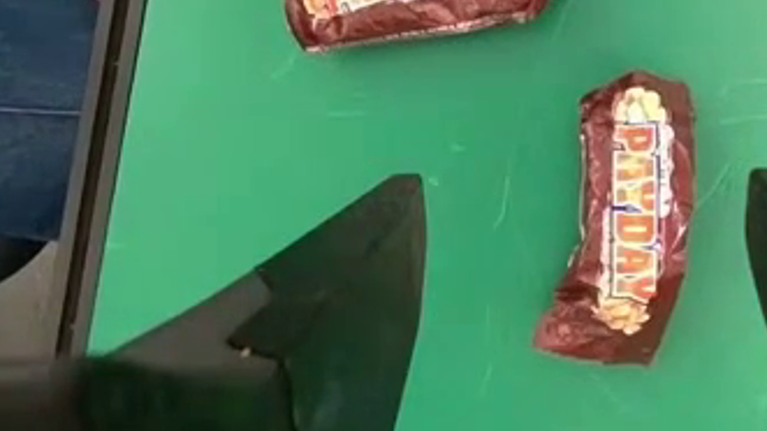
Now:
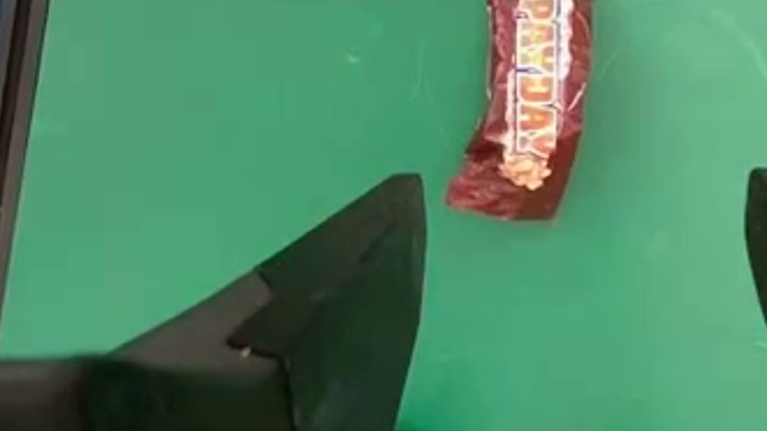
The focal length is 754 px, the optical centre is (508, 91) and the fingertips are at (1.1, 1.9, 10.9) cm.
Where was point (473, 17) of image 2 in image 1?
[565, 146]
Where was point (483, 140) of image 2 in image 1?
[575, 280]
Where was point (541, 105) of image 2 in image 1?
[639, 246]
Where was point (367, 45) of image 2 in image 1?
[450, 171]
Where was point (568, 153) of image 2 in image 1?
[668, 296]
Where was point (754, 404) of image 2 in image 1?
out of view
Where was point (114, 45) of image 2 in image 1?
[190, 164]
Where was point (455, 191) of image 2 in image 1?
[544, 332]
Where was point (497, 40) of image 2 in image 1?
[591, 173]
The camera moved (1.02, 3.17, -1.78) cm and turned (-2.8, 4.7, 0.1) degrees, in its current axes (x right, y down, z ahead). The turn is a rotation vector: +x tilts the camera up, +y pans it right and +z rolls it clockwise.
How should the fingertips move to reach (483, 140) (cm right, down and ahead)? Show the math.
Match in image 1: (575, 280)
Lens distortion: small
With the camera's turn undone = (575, 280) rotated by (2.8, -4.7, -0.1) degrees = (513, 241)
Disparity in y = 241 - 140 = 101 px
Pixels from centre = 241 - 91 = 150 px
Depth = (focal length · move down - pixels from centre · move ahead) / disparity = (754 · 3.17 - 150 · (-1.78)) / 101 = (2390.18 - (-267)) / 101 = 2657.18 / 101 = 26.3 cm
Right of the camera = (x - centre x) · depth / focal length = (483 - 508) · 26.3 / 754 = -0.9 cm
Down from the camera = (y - centre y) · depth / focal length = (140 - 91) · 26.3 / 754 = 1.7 cm
Offset = (right, down, depth) - fingertips = (-0.9, 1.7, 26.3) - (1.1, 1.9, 10.9) = (-2.0, -0.2, 15.4) cm
Would the fingertips close on that exact spot? no
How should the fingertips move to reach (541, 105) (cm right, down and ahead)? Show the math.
Match in image 1: (639, 246)
Lens distortion: small
With the camera's turn undone = (639, 246) rotated by (2.8, -4.7, -0.1) degrees = (575, 206)
Disparity in y = 206 - 105 = 101 px
Pixels from centre = 206 - 91 = 115 px
Depth = (focal length · move down - pixels from centre · move ahead) / disparity = (754 · 3.17 - 115 · (-1.78)) / 101 = (2390.18 - (-204.7)) / 101 = 2594.88 / 101 = 25.7 cm
Right of the camera = (x - centre x) · depth / focal length = (541 - 508) · 25.7 / 754 = 1.1 cm
Down from the camera = (y - centre y) · depth / focal length = (105 - 91) · 25.7 / 754 = 0.5 cm
Offset = (right, down, depth) - fingertips = (1.1, 0.5, 25.7) - (1.1, 1.9, 10.9) = (0.0, -1.4, 14.8) cm
Would the fingertips close on that exact spot? no
